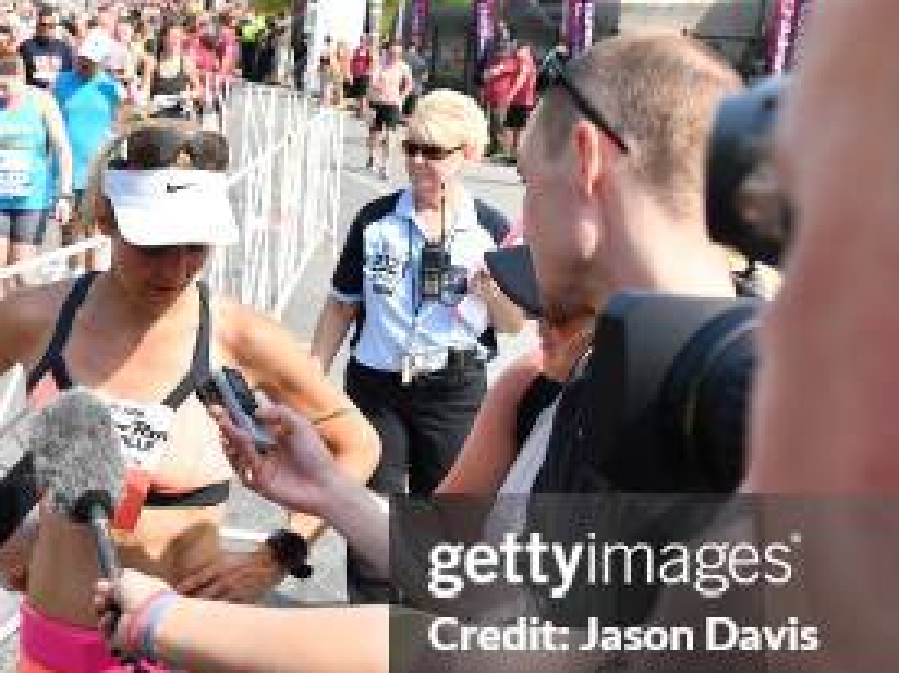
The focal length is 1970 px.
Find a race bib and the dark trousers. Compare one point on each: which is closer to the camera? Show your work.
Race bib: pixel (138, 452), depth: about 258.4 cm
Dark trousers: pixel (410, 439), depth: about 392.1 cm
Depths: 258.4 < 392.1
Answer: race bib
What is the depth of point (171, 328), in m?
2.664
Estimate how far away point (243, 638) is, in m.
1.737
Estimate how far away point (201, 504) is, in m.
2.627
